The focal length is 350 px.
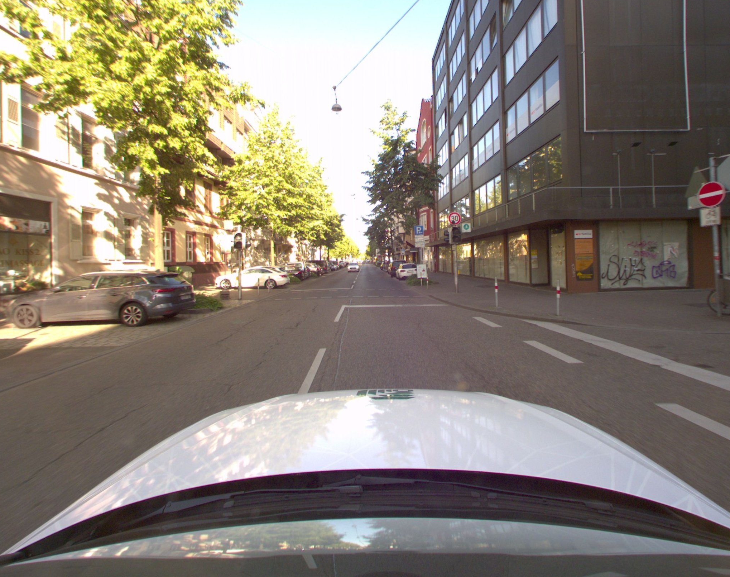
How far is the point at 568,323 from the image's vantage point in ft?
27.9

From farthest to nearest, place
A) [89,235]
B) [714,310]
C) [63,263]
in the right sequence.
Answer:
1. [89,235]
2. [63,263]
3. [714,310]

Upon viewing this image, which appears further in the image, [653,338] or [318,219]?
[318,219]

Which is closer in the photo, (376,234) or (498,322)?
(498,322)

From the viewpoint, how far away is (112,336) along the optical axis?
8.24 metres

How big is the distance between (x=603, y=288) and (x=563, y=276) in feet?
4.62

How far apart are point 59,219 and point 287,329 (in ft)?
40.3

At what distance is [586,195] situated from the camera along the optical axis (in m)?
12.5

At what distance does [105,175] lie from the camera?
53.3 feet

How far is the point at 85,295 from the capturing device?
9563 millimetres

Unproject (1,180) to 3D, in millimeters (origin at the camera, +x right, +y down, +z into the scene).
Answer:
(-12027, -3585, 11836)

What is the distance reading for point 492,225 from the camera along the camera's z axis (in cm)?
1713

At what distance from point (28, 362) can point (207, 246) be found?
2293 centimetres

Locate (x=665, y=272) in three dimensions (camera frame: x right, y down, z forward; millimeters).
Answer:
(11653, -600, 12913)

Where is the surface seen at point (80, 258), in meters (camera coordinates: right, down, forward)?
(-11.99, -1.28, 15.23)

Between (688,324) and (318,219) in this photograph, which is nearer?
(688,324)

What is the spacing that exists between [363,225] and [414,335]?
134 ft

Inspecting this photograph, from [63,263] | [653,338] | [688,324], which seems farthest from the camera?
[63,263]

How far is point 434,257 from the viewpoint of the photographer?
3946 centimetres

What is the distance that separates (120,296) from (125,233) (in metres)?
11.2

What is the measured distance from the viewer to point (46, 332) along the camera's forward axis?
9144mm

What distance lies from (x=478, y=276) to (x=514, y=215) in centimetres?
720

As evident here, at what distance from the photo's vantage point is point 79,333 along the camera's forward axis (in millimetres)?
8730
